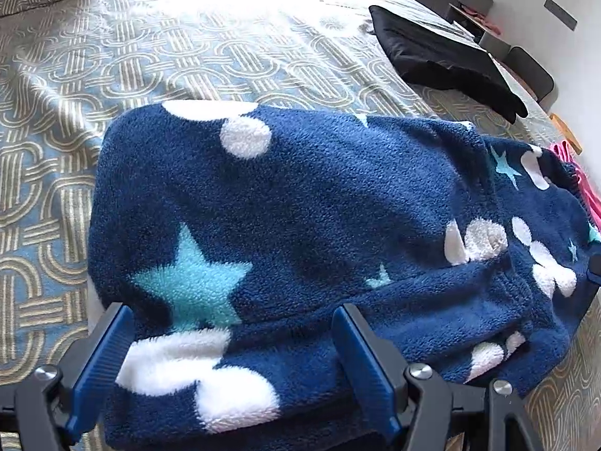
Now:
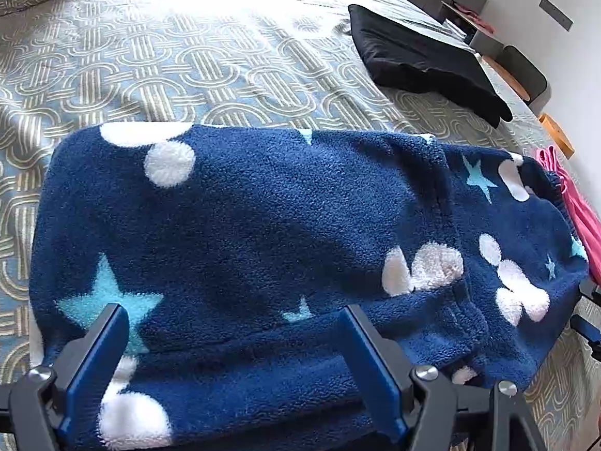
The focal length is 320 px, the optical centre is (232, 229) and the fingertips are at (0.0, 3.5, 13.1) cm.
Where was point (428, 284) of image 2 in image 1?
[480, 256]
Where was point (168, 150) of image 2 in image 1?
[243, 125]
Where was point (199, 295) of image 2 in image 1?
[288, 263]
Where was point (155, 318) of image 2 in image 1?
[247, 287]
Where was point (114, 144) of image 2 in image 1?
[184, 117]
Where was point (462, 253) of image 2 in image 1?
[504, 228]
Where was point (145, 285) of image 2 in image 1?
[233, 254]
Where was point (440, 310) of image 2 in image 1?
[491, 280]
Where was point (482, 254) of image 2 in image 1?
[516, 234]
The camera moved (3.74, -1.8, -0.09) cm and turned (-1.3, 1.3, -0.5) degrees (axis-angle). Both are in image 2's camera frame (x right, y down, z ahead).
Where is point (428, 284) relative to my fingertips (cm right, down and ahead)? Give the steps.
Match in image 1: (480, 256)
Lens distortion: too large to triangulate
Depth: about 16.2 cm
Right of the camera: about 11.6 cm
Down from the camera: about 3.3 cm
From the fingertips = (right, down, depth) - fingertips = (11.6, 3.3, 16.2) - (0.0, 3.5, 13.1) = (11.6, -0.2, 3.1) cm
Between the fingers? no
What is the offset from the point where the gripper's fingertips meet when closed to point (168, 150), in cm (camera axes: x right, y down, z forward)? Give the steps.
Match in image 1: (243, 125)
Lens distortion: small
With the camera's turn undone = (243, 125) rotated by (1.3, -1.3, 0.5) degrees = (237, 117)
Disparity in x = 237 - 168 = 69 px
Pixels from centre = 237 - 232 = 5 px
Depth = (focal length * move right - pixels from centre * move ahead) / disparity = (320 * 3.74 - 5 * (-0.09)) / 69 = (1196.8 - (-0.45)) / 69 = 1197.25 / 69 = 17.4 cm
Right of the camera: about -3.6 cm
Down from the camera: about -4.4 cm
From the fingertips = (right, down, depth) - fingertips = (-3.6, -4.4, 17.4) - (0.0, 3.5, 13.1) = (-3.6, -7.9, 4.3) cm
Between the fingers? no
